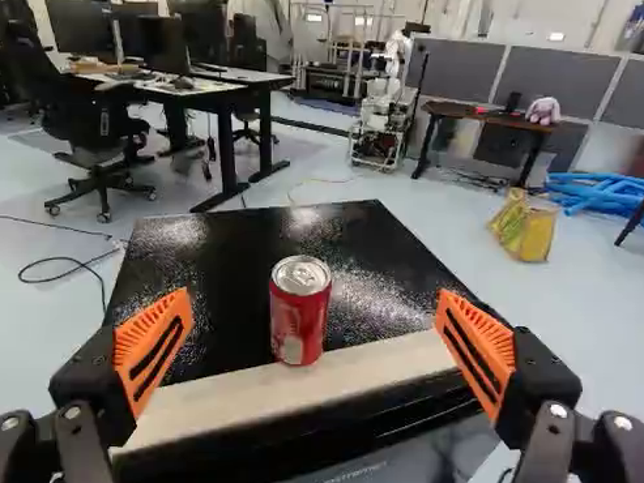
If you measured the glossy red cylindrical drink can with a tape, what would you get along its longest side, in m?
0.11
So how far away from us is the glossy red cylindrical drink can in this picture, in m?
0.28
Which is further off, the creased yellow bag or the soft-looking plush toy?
soft-looking plush toy
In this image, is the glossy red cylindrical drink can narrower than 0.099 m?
yes
